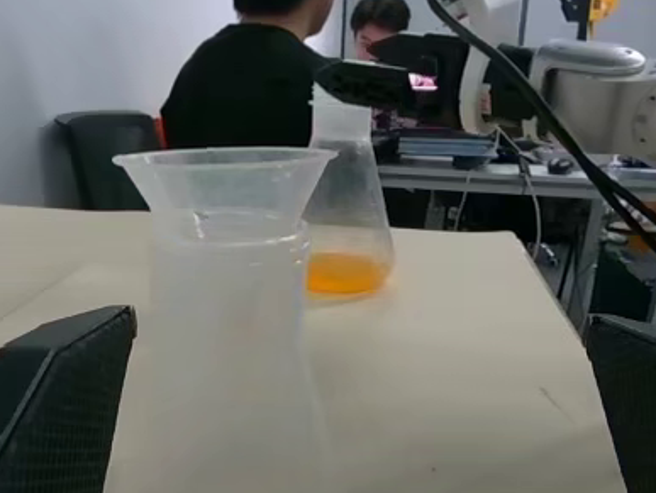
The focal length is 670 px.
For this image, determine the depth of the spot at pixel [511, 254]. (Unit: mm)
Approx. 713 millimetres
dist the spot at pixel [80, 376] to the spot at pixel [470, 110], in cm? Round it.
Approx. 34 centimetres
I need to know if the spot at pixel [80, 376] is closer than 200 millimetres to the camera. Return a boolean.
True
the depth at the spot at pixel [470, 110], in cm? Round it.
Approx. 38 centimetres
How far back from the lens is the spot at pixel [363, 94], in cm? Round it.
Approx. 40 centimetres
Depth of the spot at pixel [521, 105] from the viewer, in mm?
Approx. 368 millimetres
